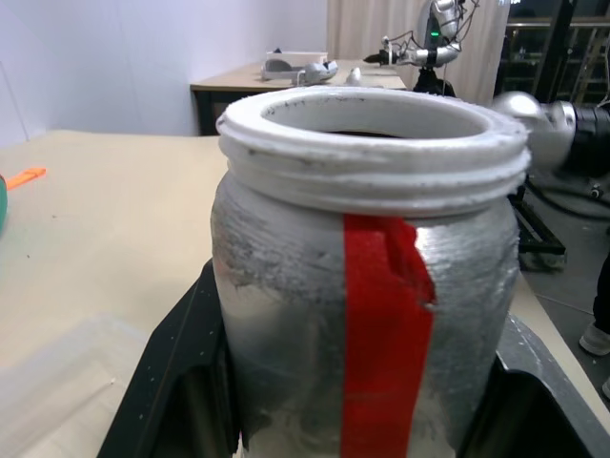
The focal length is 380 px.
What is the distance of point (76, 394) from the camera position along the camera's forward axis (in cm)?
22.5

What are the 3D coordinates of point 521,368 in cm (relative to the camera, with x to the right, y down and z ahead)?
(3.5, 2.2, 6.0)

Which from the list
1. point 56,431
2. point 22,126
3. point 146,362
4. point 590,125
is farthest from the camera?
point 22,126

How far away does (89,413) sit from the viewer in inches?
8.42

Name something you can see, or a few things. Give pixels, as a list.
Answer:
- jar (373, 315)

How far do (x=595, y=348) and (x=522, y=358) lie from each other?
1373 mm

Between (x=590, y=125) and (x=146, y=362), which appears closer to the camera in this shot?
(x=146, y=362)

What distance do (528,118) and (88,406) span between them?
1.302ft

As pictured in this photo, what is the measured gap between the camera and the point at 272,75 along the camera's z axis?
1.269m

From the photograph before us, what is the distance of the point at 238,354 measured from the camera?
0.200 feet

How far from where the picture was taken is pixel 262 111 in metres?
0.061

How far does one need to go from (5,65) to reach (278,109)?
80.4cm

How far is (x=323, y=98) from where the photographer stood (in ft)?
0.222

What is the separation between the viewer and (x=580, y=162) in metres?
0.323

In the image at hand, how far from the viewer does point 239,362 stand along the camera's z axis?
61 mm

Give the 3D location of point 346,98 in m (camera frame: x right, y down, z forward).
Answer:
(0.007, -0.024, 0.068)

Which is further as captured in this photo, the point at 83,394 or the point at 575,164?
the point at 575,164
